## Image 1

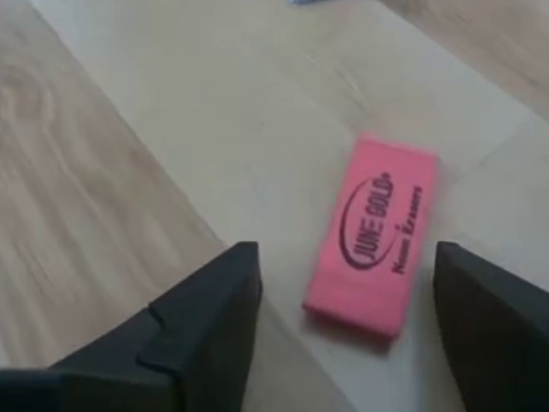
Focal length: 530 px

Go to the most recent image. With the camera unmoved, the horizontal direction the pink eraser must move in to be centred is left.
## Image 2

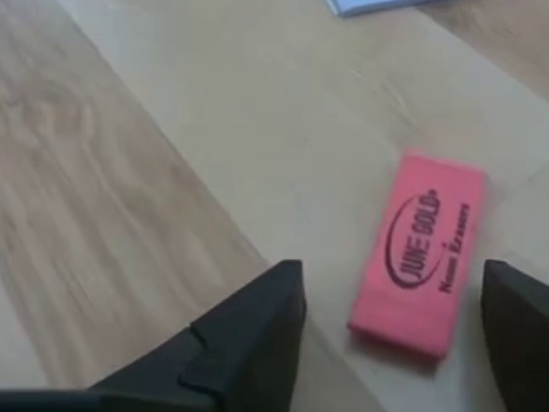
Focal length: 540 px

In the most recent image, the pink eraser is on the right.
